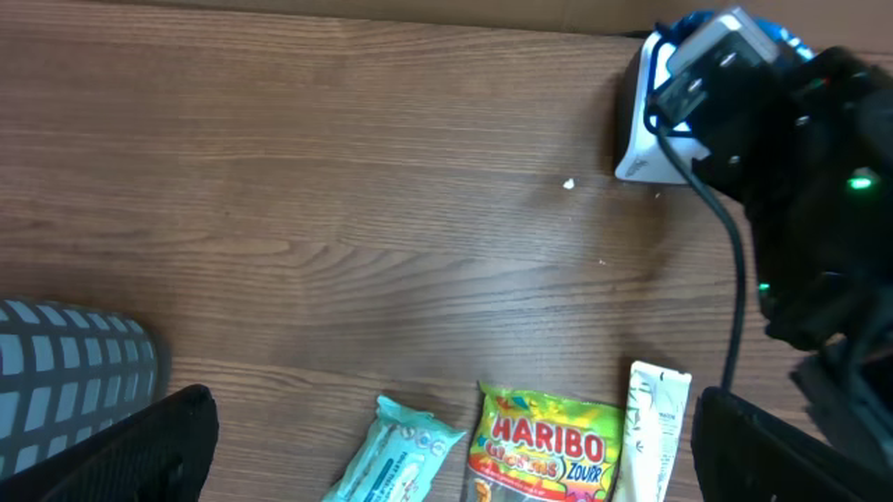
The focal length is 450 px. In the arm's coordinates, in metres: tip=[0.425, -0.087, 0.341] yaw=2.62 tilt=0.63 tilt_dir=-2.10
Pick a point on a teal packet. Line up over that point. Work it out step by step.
Teal packet: at (410, 439)
Spot straight below the gripper: (442, 350)
Offset right in the image ≈ -0.027 m
Offset up in the image ≈ -0.075 m
Image right, in the arm's axes = (cos(yaw), sin(yaw)) = (cos(2.62), sin(2.62)) = (-0.867, 0.498)
Image up, in the arm's axes = (-sin(yaw), cos(yaw)) = (-0.498, -0.867)
Move = offset right · image right + offset up · image up = -0.027 · (-0.867, 0.498) + (-0.075) · (-0.498, -0.867) = (0.061, 0.052) m
New position = tip + move = (0.425, -0.087) + (0.061, 0.052) = (0.486, -0.035) m
Length of the move = √(0.061² + 0.052²) = 0.080 m
Lined up before the move (within 0.02 m)? 0.080 ≥ 0.02, so no
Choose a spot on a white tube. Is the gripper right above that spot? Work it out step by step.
White tube: at (659, 384)
Spot straight below the gripper: (442, 350)
Offset right in the image ≈ 0.194 m
Offset up in the image ≈ -0.026 m
Image right, in the arm's axes = (cos(yaw), sin(yaw)) = (cos(2.62), sin(2.62)) = (-0.867, 0.498)
Image up, in the arm's axes = (-sin(yaw), cos(yaw)) = (-0.498, -0.867)
Move = offset right · image right + offset up · image up = 0.194 · (-0.867, 0.498) + (-0.026) · (-0.498, -0.867) = (-0.155, 0.119) m
New position = tip + move = (0.425, -0.087) + (-0.155, 0.119) = (0.270, 0.032) m
Length of the move = √((-0.155)² + 0.119²) = 0.195 m
Lined up (within 0.02 m)? 0.195 ≥ 0.02, so no
